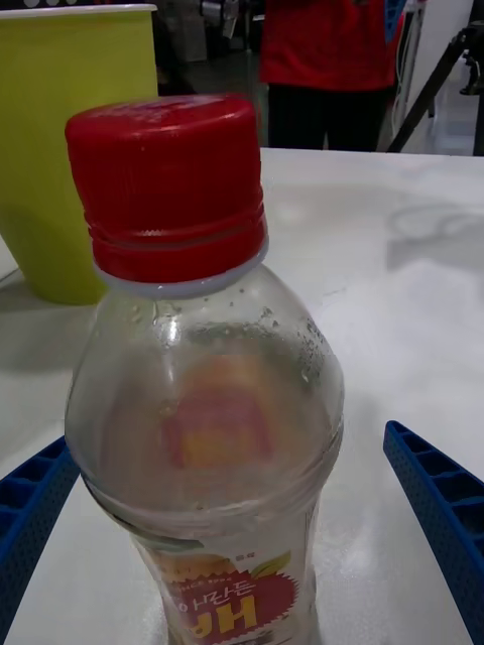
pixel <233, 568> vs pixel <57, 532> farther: Pixel <57, 532>
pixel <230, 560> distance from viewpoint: 9.2 cm
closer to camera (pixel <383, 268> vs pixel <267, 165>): Pixel <383, 268>
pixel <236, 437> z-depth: 7.6 cm
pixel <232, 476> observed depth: 7.7 cm
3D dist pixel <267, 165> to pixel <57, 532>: 64.3 cm
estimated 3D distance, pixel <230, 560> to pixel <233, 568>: 0.5 cm
